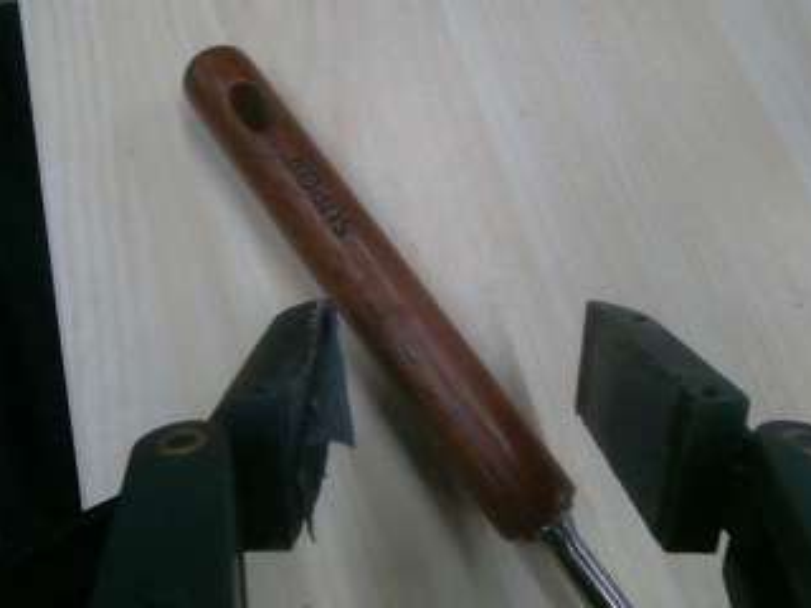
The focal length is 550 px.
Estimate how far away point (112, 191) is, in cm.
13.0
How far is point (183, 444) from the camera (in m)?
0.062
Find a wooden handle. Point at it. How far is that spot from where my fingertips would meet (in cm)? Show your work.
Where the fingertips would meet: at (450, 335), depth: about 11.2 cm
Wooden handle: at (518, 482), depth: about 10.3 cm
Forward = object depth - fingertip depth = 10.3 - 11.2 = -0.9 cm
Right of the fingertips: about 1.2 cm
Down from the fingertips: about 2.7 cm
Distance = sqrt(forward^2 + right^2 + down^2) = sqrt((-0.9)^2 + 1.2^2 + 2.7^2) = 3.1 cm
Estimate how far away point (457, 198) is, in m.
0.139
